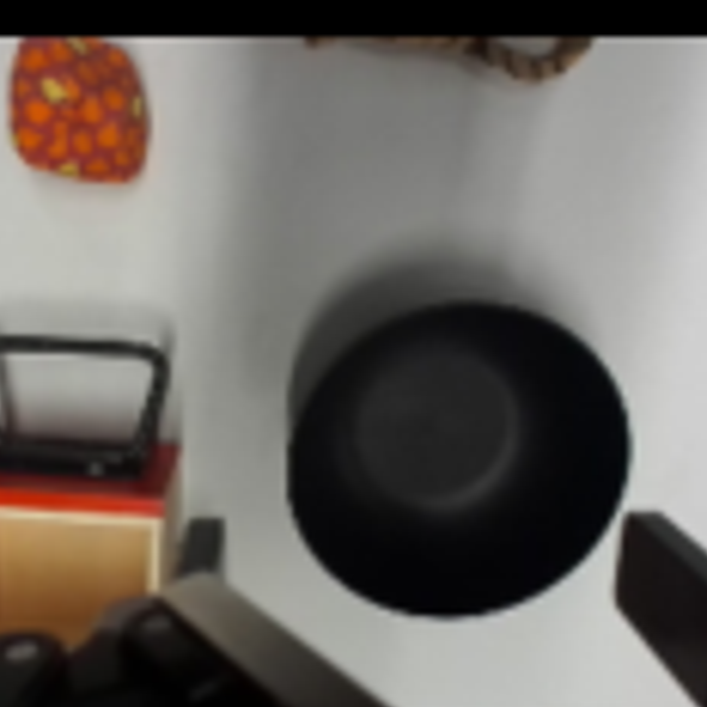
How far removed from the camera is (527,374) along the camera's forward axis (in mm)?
420

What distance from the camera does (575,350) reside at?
37.7 cm

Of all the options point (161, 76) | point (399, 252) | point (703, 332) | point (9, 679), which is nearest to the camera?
point (9, 679)

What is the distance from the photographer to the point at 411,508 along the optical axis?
439mm

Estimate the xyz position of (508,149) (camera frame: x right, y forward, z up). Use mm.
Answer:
(79, 409, 105)

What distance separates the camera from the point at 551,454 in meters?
0.427

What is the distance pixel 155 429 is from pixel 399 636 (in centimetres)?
21.8

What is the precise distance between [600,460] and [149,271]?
261 millimetres

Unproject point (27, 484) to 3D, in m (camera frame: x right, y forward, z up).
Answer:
(-0.158, 0.340, -0.063)

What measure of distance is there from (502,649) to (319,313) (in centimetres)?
25.5

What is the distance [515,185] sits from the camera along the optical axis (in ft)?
1.355

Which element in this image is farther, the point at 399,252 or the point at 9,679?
the point at 399,252

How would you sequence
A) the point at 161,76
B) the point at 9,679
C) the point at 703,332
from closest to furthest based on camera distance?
the point at 9,679
the point at 161,76
the point at 703,332

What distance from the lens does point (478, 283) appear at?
1.385 ft

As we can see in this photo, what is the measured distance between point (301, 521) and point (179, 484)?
91 mm

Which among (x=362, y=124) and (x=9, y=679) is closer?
(x=9, y=679)

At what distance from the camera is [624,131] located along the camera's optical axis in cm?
41.4

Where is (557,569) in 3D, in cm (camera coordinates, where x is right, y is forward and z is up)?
(10.8, 39.6, -11.6)

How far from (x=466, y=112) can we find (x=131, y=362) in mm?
222

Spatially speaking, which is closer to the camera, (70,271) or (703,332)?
(70,271)

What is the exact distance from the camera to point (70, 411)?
1.341 feet

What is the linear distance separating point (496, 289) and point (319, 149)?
123 millimetres

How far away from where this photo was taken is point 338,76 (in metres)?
0.389
